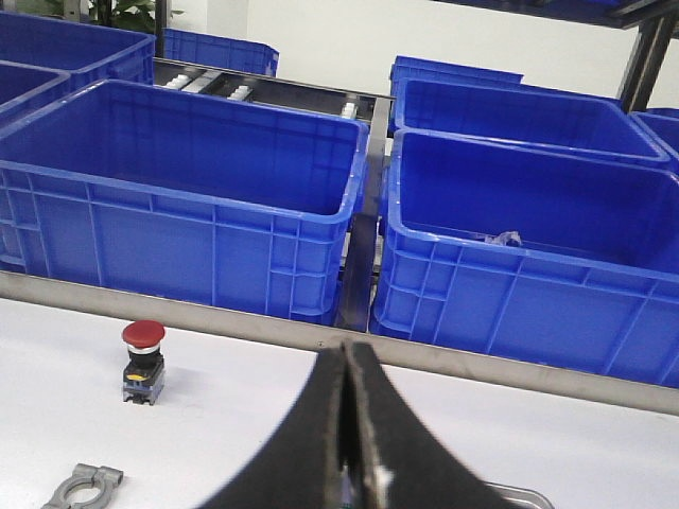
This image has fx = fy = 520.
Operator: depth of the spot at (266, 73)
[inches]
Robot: ~81.6 inches
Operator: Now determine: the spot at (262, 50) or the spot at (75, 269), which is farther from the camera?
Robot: the spot at (262, 50)
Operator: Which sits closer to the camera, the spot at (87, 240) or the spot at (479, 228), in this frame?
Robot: the spot at (87, 240)
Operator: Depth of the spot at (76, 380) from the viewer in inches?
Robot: ~20.9 inches
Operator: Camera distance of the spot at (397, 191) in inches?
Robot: ~24.2 inches
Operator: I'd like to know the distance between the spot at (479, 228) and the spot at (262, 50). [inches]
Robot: ~57.5 inches
